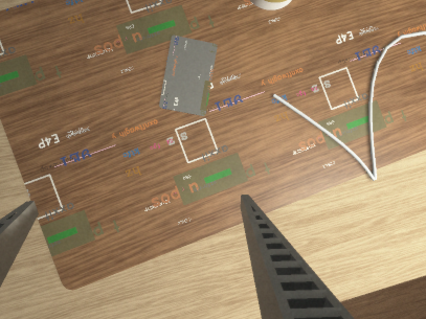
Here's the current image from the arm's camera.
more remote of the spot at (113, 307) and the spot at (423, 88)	The spot at (423, 88)
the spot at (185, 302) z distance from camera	33.7 cm
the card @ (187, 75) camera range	35.6 cm
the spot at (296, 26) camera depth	38.1 cm
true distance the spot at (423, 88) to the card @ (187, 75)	29.0 cm
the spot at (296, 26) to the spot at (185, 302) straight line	34.6 cm
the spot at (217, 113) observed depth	35.8 cm
